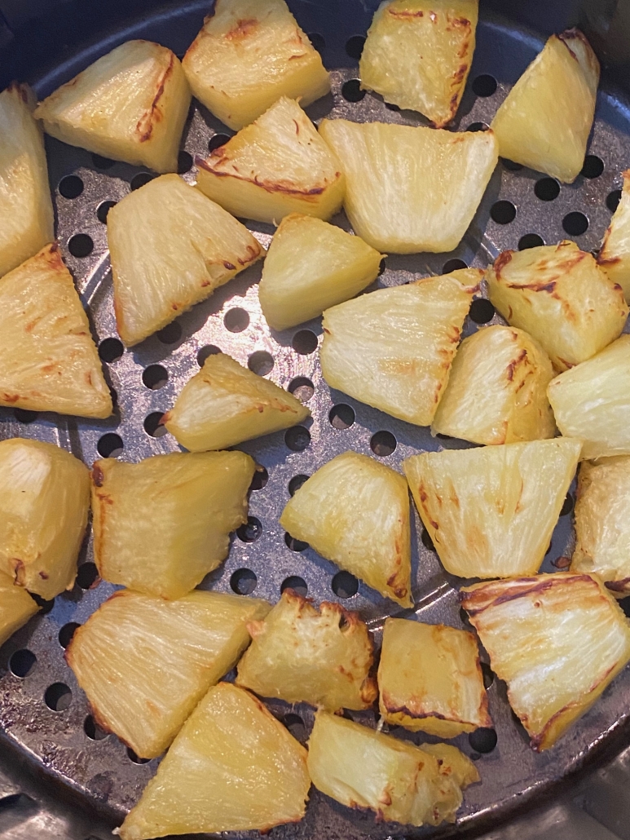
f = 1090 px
To fit around the triangular pineapple wedge at (155,652), the fingers should spread 3.2 cm.
Side to side, the width of the large pineapple chunk at (411,181) is about 4.1 cm.
In reality, the small pineapple chunk at (493,503) is 3.5 cm wide.
The distance separating the small pineapple chunk at (493,503) and the large pineapple chunk at (411,181) is roughly 7.9 cm.
